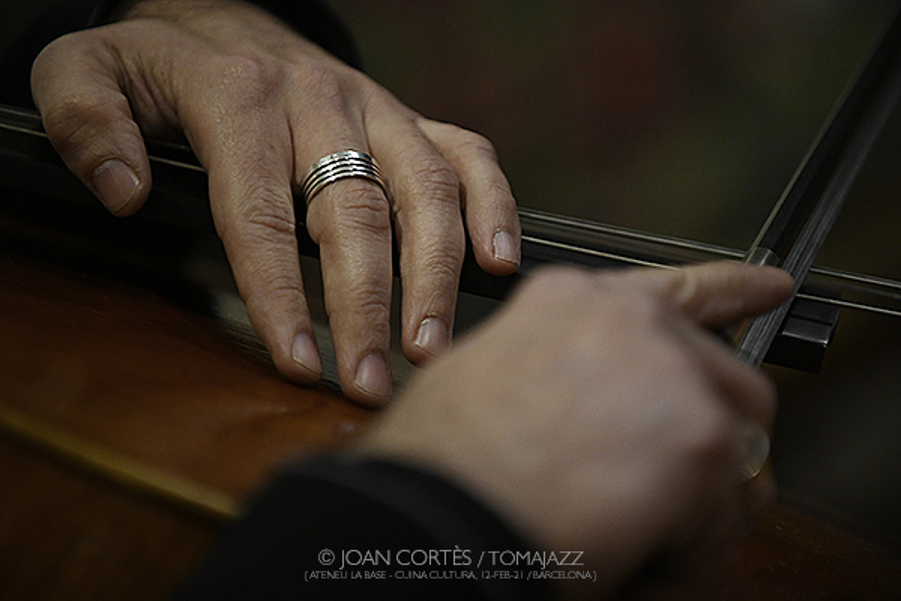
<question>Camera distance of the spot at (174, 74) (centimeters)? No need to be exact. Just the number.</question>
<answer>37</answer>
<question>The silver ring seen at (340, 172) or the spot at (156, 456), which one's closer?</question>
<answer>spot at (156, 456)</answer>
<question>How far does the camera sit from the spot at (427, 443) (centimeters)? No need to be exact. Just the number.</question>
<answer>21</answer>
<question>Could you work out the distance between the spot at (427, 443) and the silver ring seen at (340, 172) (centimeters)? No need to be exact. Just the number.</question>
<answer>14</answer>
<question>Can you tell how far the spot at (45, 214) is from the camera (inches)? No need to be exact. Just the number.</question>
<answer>14</answer>
